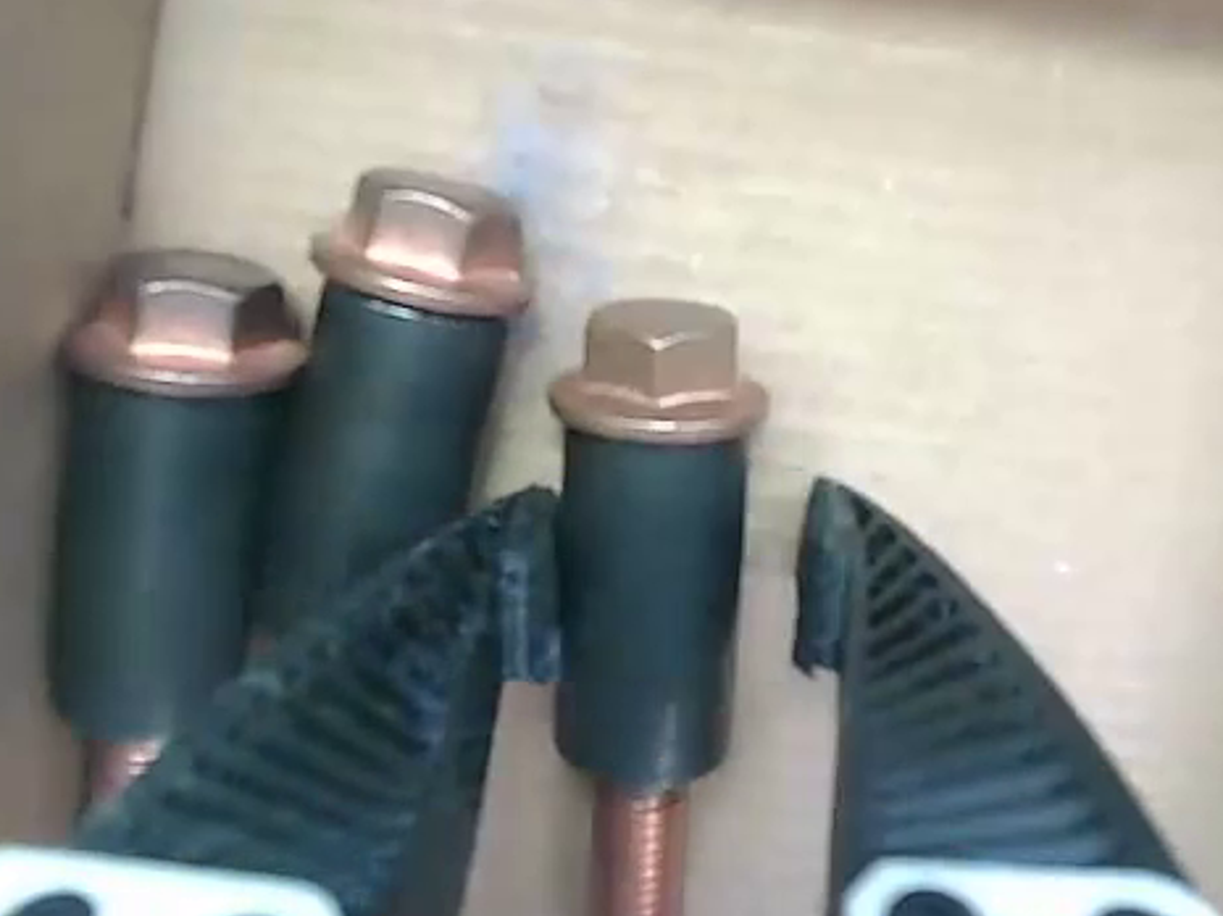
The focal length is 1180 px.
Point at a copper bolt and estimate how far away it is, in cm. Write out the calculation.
Location: (435, 243)
Edges: (343, 220), (524, 266)
Size in pixels = sqrt((524 - 343)**2 + (266 - 220)**2) = 187 px
Actual size ~ 1.6 cm
Distance from the camera = focal length * actual size / size in pixels = 1180 * 1.6 / 187 = 10.1 cm
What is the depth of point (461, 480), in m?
0.107
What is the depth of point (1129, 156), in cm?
11.7
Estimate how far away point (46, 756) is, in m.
0.112
